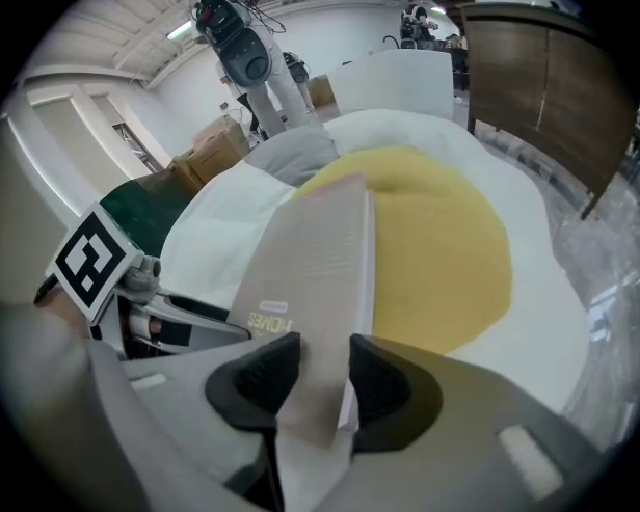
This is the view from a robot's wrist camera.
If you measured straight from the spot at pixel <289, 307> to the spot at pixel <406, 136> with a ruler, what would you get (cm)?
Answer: about 36.1cm
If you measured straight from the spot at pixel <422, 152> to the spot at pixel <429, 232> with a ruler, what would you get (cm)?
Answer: about 18.4cm
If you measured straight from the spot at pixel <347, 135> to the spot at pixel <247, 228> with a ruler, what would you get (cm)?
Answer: about 34.0cm
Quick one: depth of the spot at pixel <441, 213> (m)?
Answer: about 0.157m
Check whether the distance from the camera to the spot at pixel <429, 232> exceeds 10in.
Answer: no
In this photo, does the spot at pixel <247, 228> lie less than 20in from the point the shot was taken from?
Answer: yes
